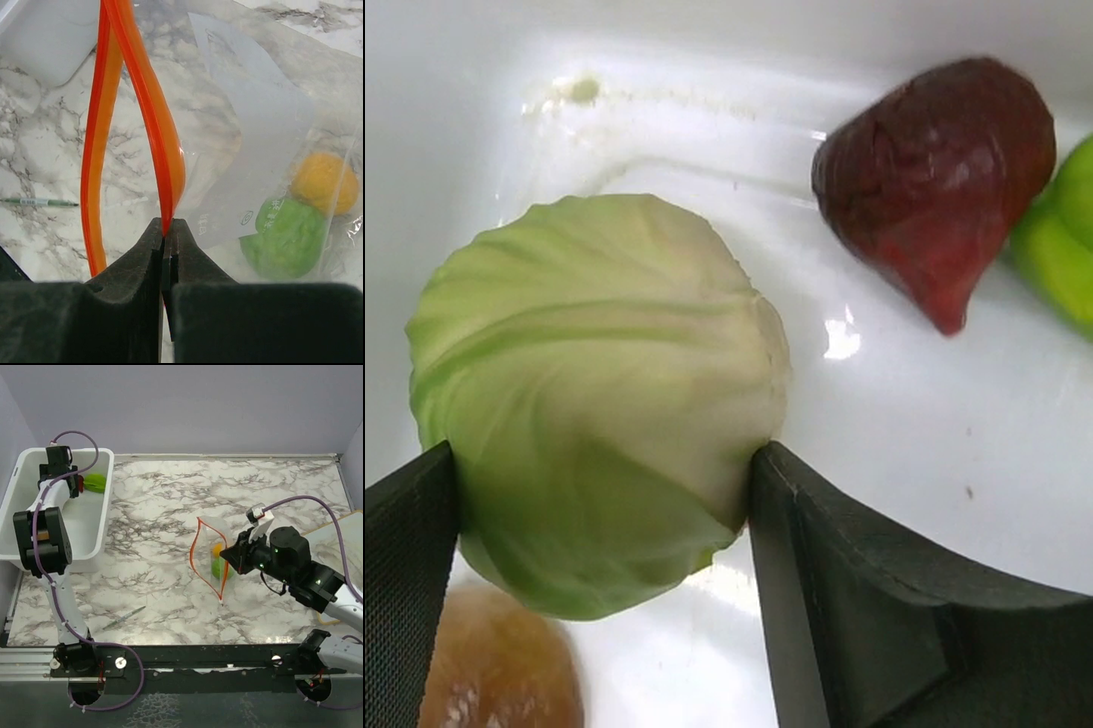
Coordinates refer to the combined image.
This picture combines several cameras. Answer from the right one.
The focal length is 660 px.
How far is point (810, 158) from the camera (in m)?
0.187
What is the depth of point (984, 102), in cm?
13.3
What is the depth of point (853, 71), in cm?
17.3
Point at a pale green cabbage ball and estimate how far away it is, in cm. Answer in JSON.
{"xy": [596, 394], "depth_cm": 12.2}
